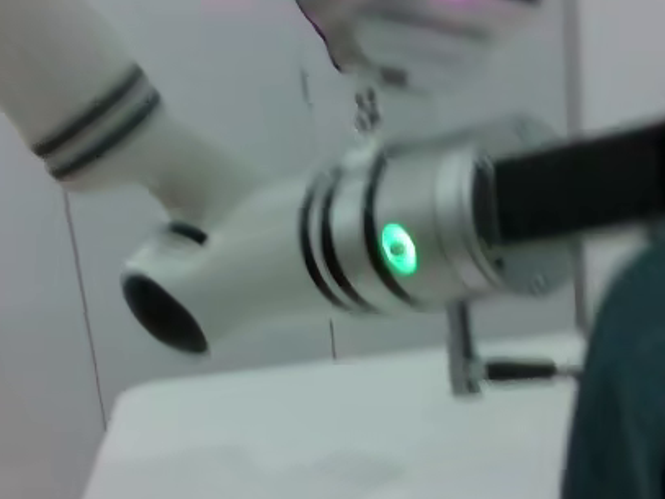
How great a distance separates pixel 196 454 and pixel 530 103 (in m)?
0.785

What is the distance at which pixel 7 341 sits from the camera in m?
1.281

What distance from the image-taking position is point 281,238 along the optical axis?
39.3 centimetres

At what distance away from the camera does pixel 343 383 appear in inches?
27.73

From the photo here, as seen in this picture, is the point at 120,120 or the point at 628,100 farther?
the point at 628,100

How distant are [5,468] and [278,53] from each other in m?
0.663

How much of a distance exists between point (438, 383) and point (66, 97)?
0.389 metres

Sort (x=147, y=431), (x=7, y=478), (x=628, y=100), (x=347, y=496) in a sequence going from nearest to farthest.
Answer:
1. (x=347, y=496)
2. (x=147, y=431)
3. (x=628, y=100)
4. (x=7, y=478)

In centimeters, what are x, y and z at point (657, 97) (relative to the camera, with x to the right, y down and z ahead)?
(33.3, -15.5, 103.4)

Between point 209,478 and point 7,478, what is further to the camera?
point 7,478

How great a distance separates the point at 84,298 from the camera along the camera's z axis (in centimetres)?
126.6

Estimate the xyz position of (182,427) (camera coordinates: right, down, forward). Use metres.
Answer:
(-0.098, 0.116, 0.637)

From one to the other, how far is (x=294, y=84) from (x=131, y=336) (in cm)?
38.7

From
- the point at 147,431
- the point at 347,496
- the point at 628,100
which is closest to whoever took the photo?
the point at 347,496

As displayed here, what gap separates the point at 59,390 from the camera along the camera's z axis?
4.282 feet

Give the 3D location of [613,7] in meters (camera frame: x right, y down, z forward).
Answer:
(0.308, -0.265, 1.112)

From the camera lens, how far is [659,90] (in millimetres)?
1028

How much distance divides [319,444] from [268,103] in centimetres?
67.6

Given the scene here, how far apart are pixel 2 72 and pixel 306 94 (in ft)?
2.737

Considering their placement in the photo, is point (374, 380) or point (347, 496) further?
point (374, 380)

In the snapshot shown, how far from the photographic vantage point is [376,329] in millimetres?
1296

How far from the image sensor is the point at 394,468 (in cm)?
55.7

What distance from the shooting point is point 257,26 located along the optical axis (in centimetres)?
118.1
